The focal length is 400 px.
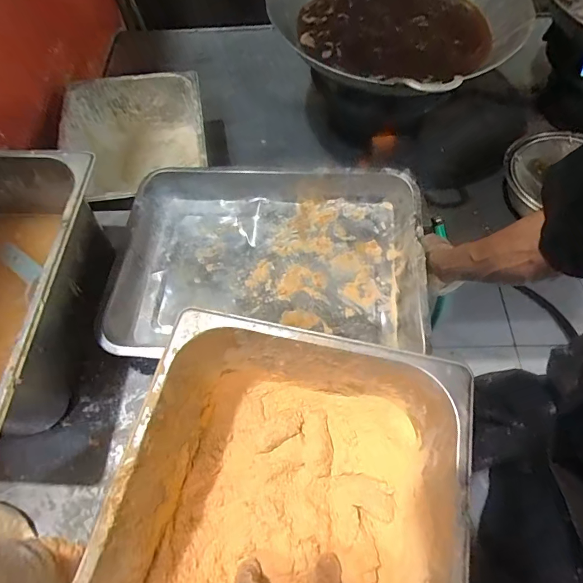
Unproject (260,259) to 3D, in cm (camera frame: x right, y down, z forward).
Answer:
(-4.3, -4.4, 55.6)

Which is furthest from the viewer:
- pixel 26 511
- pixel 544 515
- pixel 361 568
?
pixel 26 511

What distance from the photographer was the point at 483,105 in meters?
0.936

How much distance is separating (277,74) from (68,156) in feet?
2.800

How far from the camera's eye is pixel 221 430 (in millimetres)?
450

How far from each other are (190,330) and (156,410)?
0.237 ft

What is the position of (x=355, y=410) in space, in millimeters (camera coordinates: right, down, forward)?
(71, 132, 443)

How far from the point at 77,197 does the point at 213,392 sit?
0.257m

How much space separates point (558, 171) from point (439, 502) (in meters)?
0.761

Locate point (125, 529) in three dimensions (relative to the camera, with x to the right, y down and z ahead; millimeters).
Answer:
(-129, 185, 310)

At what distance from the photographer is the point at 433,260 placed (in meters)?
0.635

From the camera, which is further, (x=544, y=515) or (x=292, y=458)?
(x=292, y=458)

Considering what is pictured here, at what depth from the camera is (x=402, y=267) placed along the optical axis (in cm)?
52.4

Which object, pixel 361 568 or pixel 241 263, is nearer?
pixel 361 568

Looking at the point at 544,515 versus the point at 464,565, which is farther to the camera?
the point at 544,515

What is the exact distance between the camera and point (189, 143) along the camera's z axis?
943 mm

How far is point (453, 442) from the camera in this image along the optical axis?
315 mm

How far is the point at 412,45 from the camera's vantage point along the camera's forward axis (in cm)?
76.5

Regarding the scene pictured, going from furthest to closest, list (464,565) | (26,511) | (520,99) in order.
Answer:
1. (520,99)
2. (26,511)
3. (464,565)

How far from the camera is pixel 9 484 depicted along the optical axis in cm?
43.5

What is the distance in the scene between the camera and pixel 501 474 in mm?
363

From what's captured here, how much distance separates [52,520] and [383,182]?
560mm

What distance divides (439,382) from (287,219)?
33.0cm
